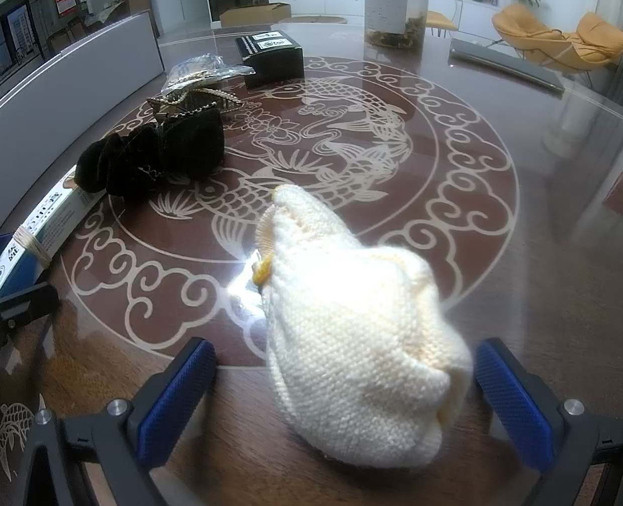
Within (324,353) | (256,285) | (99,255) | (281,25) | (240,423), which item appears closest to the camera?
(324,353)

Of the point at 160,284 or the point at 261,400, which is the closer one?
the point at 261,400

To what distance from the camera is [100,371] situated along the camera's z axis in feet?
0.377

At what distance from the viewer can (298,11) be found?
2314mm

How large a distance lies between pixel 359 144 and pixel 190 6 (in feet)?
14.298

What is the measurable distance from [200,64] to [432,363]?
28.9cm

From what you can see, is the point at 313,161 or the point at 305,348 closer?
the point at 305,348

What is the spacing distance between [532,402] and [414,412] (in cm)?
3.6

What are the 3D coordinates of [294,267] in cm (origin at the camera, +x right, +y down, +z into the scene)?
(-0.5, 0.4, 8.8)

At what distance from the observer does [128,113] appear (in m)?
0.278

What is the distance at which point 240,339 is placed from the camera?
0.399 feet

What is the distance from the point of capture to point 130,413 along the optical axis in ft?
0.217

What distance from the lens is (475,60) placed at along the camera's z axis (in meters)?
0.292

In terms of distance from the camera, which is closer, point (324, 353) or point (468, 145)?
point (324, 353)

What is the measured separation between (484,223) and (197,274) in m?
0.149

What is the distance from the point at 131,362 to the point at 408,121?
231 mm

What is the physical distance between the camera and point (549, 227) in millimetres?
139

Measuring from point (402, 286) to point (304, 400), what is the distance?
3.8cm

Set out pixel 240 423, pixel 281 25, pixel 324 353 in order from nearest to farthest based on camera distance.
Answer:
pixel 324 353, pixel 240 423, pixel 281 25

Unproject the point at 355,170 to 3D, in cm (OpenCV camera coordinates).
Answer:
(2.5, -4.8, 17.6)

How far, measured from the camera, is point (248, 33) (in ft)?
1.405

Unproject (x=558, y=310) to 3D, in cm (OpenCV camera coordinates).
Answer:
(11.6, 2.8, 11.0)

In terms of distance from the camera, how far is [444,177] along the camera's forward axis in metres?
0.168
